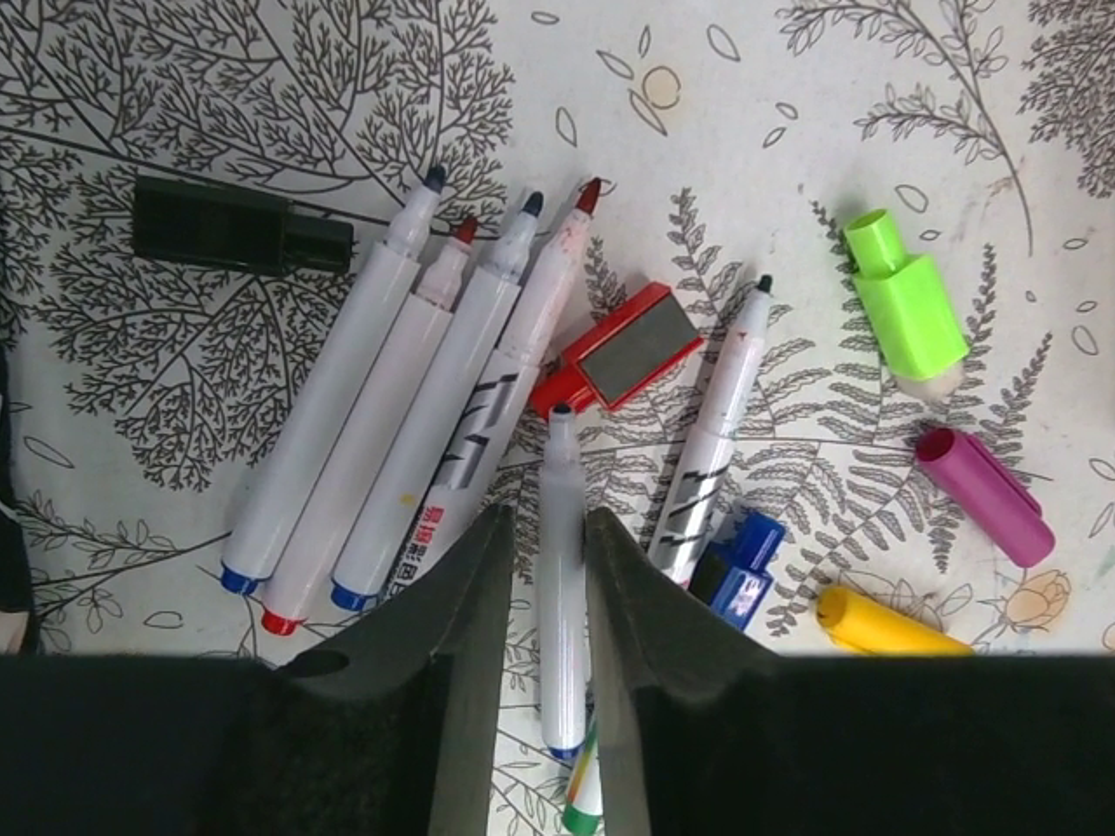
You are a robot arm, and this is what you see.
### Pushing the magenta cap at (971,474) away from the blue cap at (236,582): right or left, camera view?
right

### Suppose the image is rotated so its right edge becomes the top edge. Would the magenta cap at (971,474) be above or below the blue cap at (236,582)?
above

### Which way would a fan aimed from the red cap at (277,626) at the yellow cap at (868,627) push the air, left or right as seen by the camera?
right

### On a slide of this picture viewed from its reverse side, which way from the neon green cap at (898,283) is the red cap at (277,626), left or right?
right

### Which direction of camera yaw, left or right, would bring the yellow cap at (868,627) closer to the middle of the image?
right

